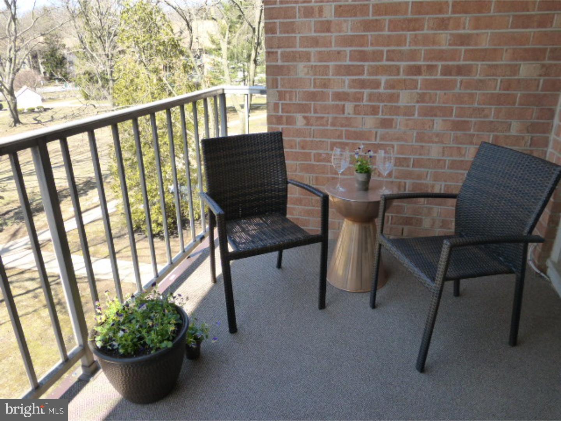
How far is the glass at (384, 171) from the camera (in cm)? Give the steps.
Edges: (385, 148), (385, 193)
Actual size ~ 24.2 cm
Size in pixels = 193 - 148 = 45 px
Focal length ~ 400 px
Depth = focal length * actual size / size in pixels = 400 * 24.2 / 45 = 215.1 cm
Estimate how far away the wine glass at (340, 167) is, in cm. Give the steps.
Edges: (340, 148), (340, 191)
Actual size ~ 23.9 cm
Size in pixels = 191 - 148 = 43 px
Depth = focal length * actual size / size in pixels = 400 * 23.9 / 43 = 222.3 cm
